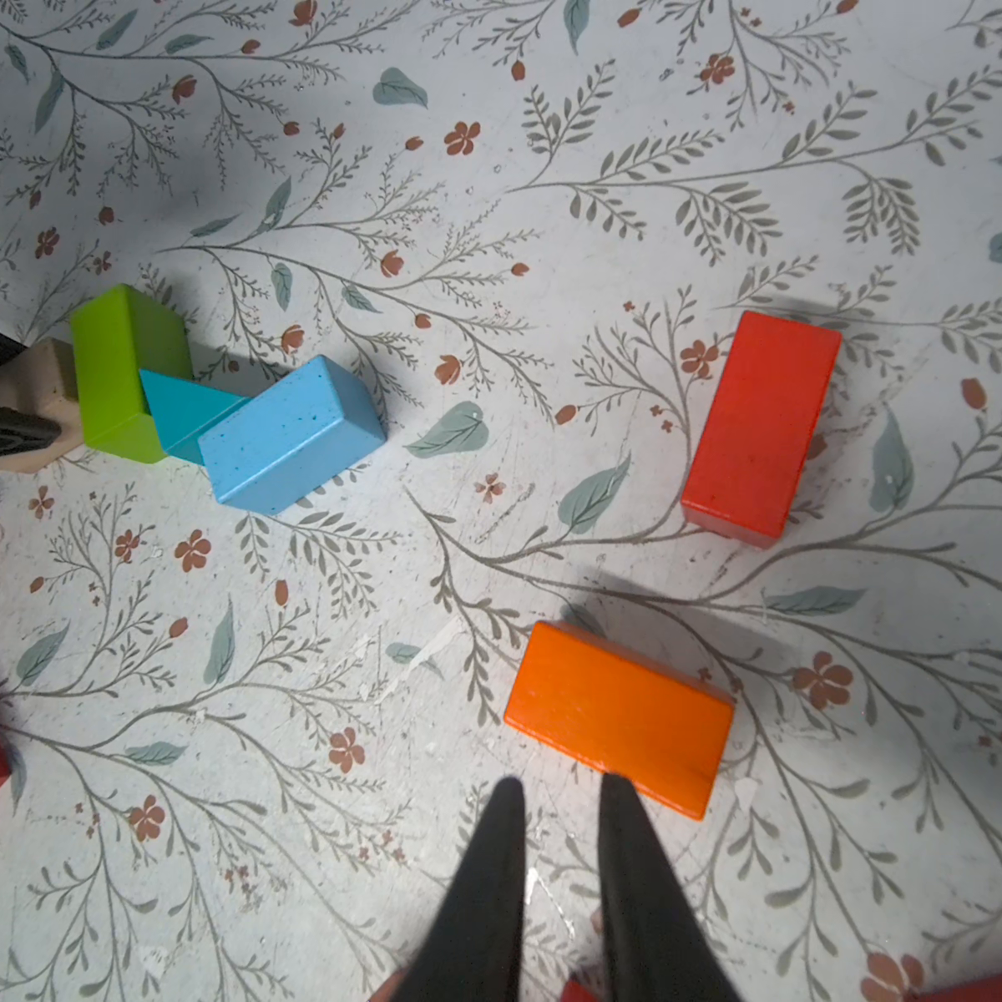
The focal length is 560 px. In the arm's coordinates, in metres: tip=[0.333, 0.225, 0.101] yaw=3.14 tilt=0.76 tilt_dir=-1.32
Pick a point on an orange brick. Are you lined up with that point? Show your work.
Orange brick: at (615, 721)
Spot straight below the gripper: (621, 753)
Gap right in the image ≈ -0.001 m
Gap up in the image ≈ 0.008 m
Image right, in the arm's axes = (cos(yaw), sin(yaw)) = (cos(3.14), sin(3.14)) = (-1.000, 0.002)
Image up, in the arm's axes = (-sin(yaw), cos(yaw)) = (-0.002, -1.000)
Move = gap right * image right + gap up * image up = -0.001 * (-1.000, 0.002) + 0.008 * (-0.002, -1.000) = (0.001, -0.008) m
Target = tip + move = (0.333, 0.225) + (0.001, -0.008) = (0.334, 0.217) m
Distance to move = sqrt(0.001^2 + (-0.008)^2) = 0.008 m
Lined up (within 0.02 m)? 0.008 < 0.02, so yes
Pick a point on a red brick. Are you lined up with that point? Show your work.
Red brick: at (757, 424)
Spot straight below the gripper: (621, 753)
Gap right in the image ≈ 0.042 m
Gap up in the image ≈ 0.085 m
Image right, in the arm's axes = (cos(yaw), sin(yaw)) = (cos(3.14), sin(3.14)) = (-1.000, 0.002)
Image up, in the arm's axes = (-sin(yaw), cos(yaw)) = (-0.002, -1.000)
Move = gap right * image right + gap up * image up = 0.042 * (-1.000, 0.002) + 0.085 * (-0.002, -1.000) = (-0.042, -0.085) m
Target = tip + move = (0.333, 0.225) + (-0.042, -0.085) = (0.291, 0.140) m
Distance to move = sqrt((-0.042)^2 + (-0.085)^2) = 0.095 m
Lined up (within 0.02 m)? 0.095 >= 0.02, so no
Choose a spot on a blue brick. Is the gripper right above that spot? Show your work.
Blue brick: at (290, 435)
Spot straight below the gripper: (621, 753)
Gap right in the image ≈ -0.116 m
Gap up in the image ≈ 0.094 m
Image right, in the arm's axes = (cos(yaw), sin(yaw)) = (cos(3.14), sin(3.14)) = (-1.000, 0.002)
Image up, in the arm's axes = (-sin(yaw), cos(yaw)) = (-0.002, -1.000)
Move = gap right * image right + gap up * image up = -0.116 * (-1.000, 0.002) + 0.094 * (-0.002, -1.000) = (0.116, -0.094) m
Target = tip + move = (0.333, 0.225) + (0.116, -0.094) = (0.449, 0.131) m
Distance to move = sqrt(0.116^2 + (-0.094)^2) = 0.149 m
Lined up (within 0.02 m)? 0.149 >= 0.02, so no
